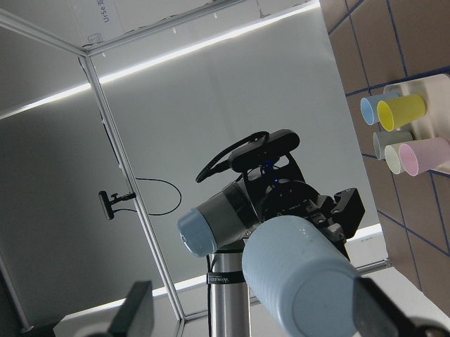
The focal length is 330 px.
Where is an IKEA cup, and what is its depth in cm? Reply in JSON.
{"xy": [399, 111], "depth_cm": 74.9}
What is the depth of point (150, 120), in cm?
253.4
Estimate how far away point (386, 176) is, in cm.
111.7
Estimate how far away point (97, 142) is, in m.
2.53
